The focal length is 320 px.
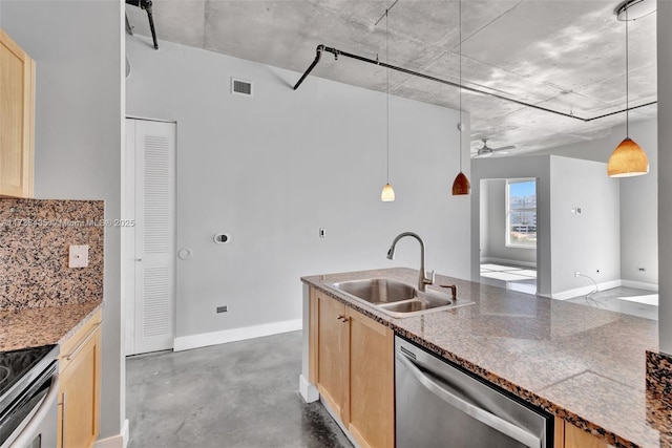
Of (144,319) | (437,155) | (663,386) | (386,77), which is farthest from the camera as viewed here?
(437,155)

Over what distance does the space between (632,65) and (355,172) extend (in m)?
3.71

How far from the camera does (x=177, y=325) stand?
350 cm

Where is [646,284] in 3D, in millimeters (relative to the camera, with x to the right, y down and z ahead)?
(6509, 1278, 6781)

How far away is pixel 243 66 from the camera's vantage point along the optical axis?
12.7ft

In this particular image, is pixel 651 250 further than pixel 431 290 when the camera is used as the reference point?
Yes

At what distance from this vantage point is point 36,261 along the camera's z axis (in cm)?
179

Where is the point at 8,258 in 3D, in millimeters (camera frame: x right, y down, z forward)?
(-1752, 186, 1731)

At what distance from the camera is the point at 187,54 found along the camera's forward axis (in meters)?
3.57

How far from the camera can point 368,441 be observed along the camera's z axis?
173 centimetres

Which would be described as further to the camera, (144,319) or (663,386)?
(144,319)

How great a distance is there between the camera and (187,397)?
2.59 m

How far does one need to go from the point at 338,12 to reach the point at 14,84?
2491mm

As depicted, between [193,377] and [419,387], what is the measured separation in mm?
2365

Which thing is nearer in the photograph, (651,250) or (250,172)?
(250,172)

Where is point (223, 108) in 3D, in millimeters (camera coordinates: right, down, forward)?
(-1311, -1341, 3754)

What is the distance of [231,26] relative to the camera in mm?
3227

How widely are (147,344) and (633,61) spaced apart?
6537mm

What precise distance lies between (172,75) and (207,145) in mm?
806

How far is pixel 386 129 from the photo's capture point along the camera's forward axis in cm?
492

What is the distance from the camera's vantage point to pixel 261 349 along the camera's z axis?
353cm

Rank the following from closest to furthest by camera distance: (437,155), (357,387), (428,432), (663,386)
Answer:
(663,386) → (428,432) → (357,387) → (437,155)

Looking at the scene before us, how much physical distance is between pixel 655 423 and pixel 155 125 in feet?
13.4
